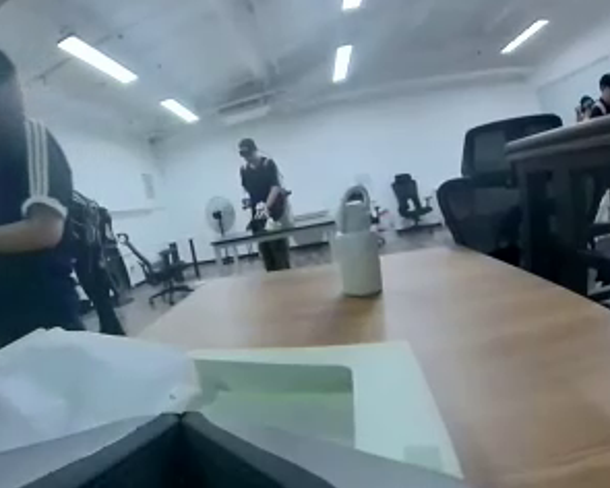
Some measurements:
[request] How far is point (174, 296) from me, looking through this camera?
[reply] Close to 12.4 feet.
[request] Out of point (180, 69) and point (207, 79), which one is the farther away?
[reply] I'd go with point (207, 79).
[request] Range to point (321, 294)?
[reply] 2.3 feet or so.
[request] Point (395, 7) and point (288, 116): which one is nearer to the camera?
[reply] Point (395, 7) sits closer.
